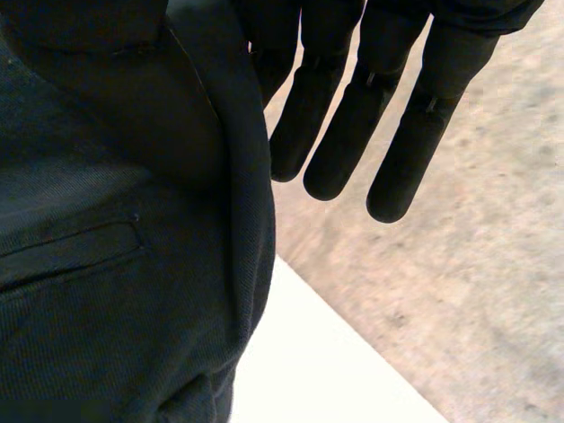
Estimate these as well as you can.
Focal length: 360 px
(1) Straight-line distance, the surface at (x=476, y=221) to the surface at (x=475, y=145), in inches?
Solution: 4.5
(2) What's the z-distance of the surface at (x=532, y=416) from the camera, in inches?
Solution: 19.7
(3) what is distance of the surface at (x=348, y=377) to the camera
(Unit: inches)
Solution: 19.0
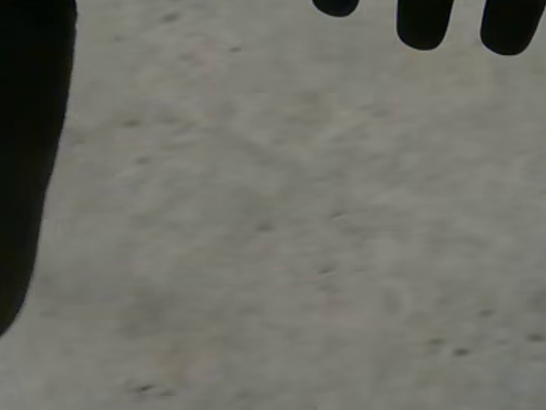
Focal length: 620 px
(4) Straight-line distance, the surface at (x=63, y=219) to the surface at (x=466, y=98), in inches?
Solution: 13.1
(5) What's the z-distance of the surface at (x=168, y=306) from the camera, in inches?
Solution: 17.7
(6) what is distance of the surface at (x=463, y=335) to the camera
(Unit: inches)
Solution: 19.6
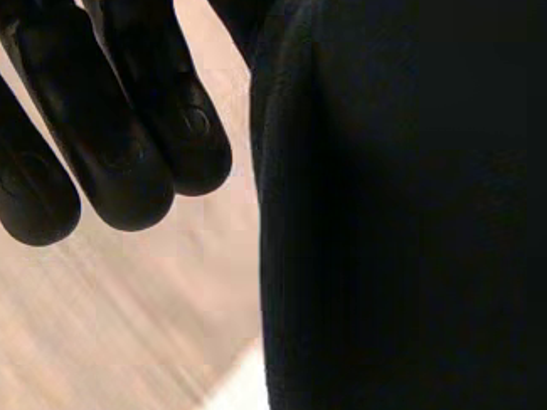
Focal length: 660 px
(7) Straight-line distance, the surface at (x=214, y=304) to the surface at (x=74, y=341), in inches?
Solution: 5.9
(8) What's the z-distance of the surface at (x=74, y=341) from the camera, in inches?
Solution: 23.1
(9) what is distance of the surface at (x=54, y=400) to the camera
(Unit: inches)
Solution: 22.5
